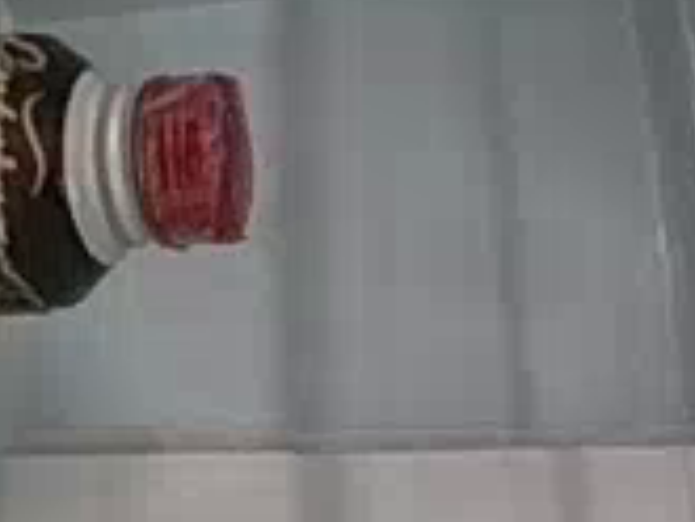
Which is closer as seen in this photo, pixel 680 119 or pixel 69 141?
pixel 69 141

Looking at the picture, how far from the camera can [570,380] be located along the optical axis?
0.330m

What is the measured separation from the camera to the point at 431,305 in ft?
1.117

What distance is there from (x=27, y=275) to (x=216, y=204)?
0.041 meters

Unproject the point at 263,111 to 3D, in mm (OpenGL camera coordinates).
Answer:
(-34, 60, -362)

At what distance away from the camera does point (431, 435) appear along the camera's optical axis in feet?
1.086

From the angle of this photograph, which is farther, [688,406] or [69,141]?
[688,406]

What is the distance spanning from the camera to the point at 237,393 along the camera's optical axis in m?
0.340

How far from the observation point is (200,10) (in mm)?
371

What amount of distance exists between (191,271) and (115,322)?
0.035 metres

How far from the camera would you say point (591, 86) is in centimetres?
34.9

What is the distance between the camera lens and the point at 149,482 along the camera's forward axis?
1.066 ft

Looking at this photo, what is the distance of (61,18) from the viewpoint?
0.374 metres

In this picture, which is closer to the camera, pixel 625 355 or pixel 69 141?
pixel 69 141

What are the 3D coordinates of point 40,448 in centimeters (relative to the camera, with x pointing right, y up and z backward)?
(-11.6, -7.0, -33.9)

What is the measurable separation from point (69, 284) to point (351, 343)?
0.163 meters

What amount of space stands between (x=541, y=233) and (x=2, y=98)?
21.7cm

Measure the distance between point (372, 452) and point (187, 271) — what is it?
0.098m

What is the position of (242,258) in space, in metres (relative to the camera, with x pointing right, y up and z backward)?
(-0.041, 0.001, -0.351)

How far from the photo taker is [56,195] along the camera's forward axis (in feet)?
0.591

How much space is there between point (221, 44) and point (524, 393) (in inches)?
7.08
